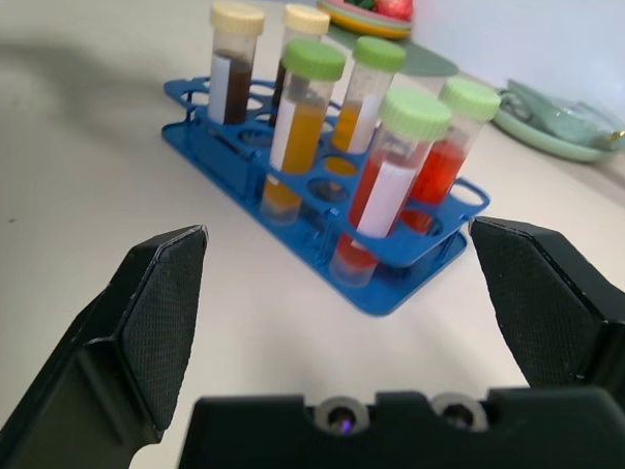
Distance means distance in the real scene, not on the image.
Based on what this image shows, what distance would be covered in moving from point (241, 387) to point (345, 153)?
0.18m

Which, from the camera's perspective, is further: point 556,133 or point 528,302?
point 556,133

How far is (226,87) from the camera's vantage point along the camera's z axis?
269 mm

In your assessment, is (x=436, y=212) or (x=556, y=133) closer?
(x=436, y=212)

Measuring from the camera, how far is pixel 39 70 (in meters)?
0.36

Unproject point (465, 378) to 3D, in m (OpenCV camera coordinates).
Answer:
(0.084, 0.079, 0.226)

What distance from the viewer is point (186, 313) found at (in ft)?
0.29

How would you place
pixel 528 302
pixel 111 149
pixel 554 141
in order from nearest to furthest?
pixel 528 302 < pixel 111 149 < pixel 554 141

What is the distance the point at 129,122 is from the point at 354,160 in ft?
0.63

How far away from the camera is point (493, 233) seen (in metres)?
0.09

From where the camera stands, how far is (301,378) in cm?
20.2

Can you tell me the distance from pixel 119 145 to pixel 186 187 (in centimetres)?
7.0

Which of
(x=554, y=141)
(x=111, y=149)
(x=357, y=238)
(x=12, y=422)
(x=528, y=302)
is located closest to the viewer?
(x=12, y=422)

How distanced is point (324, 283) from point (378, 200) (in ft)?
0.23

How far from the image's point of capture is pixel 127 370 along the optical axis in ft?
0.20

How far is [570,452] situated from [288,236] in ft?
0.77

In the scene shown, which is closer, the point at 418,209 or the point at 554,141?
the point at 418,209

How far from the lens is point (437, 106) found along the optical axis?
0.642 feet

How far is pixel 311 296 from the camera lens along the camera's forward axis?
24.6cm

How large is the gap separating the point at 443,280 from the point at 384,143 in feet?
0.41

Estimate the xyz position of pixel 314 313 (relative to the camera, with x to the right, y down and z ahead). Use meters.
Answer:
(0.001, 0.045, 0.237)

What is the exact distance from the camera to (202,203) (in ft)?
0.94

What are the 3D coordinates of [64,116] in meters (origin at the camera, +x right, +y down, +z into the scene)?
(-0.197, -0.094, 0.320)
